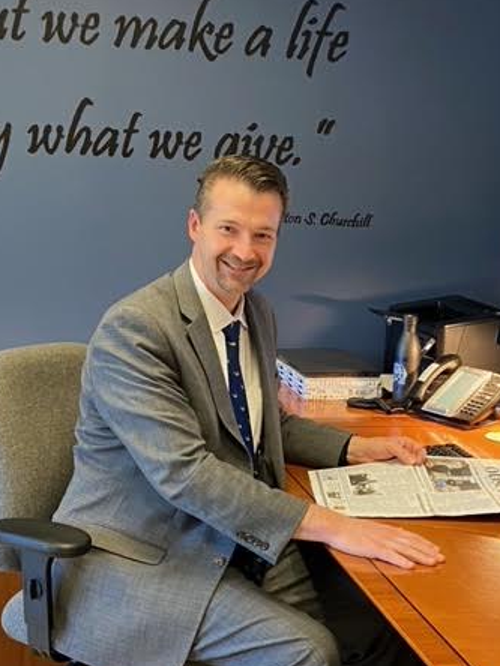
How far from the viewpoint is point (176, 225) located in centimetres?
299

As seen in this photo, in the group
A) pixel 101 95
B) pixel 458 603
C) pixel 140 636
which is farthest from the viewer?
pixel 101 95

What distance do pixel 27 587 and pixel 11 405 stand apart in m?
0.39

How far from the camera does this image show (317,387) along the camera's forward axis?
280 cm

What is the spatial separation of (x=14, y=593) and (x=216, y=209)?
1.19 metres

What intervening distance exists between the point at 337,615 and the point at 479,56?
1683mm

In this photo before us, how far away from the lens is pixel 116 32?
2.86 m

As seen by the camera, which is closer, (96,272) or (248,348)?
(248,348)

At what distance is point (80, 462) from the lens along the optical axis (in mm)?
2086

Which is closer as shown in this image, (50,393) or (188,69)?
(50,393)

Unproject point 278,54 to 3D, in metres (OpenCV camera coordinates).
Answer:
(0.08, -0.76, 2.97)

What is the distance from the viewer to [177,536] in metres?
2.00

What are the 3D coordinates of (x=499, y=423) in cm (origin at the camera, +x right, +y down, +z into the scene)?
(61, 22, 266)

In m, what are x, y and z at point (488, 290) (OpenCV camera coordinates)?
(0.71, -0.13, 3.23)

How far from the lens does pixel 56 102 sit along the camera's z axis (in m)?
2.86

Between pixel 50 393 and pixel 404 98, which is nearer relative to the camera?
pixel 50 393

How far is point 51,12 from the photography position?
9.22ft

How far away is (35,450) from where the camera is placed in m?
2.16

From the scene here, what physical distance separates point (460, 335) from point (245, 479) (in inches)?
44.1

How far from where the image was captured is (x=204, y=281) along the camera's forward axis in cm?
210

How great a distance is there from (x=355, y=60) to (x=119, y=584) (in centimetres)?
172

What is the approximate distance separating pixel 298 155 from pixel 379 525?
4.76 feet

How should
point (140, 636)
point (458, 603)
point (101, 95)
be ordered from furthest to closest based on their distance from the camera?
1. point (101, 95)
2. point (140, 636)
3. point (458, 603)
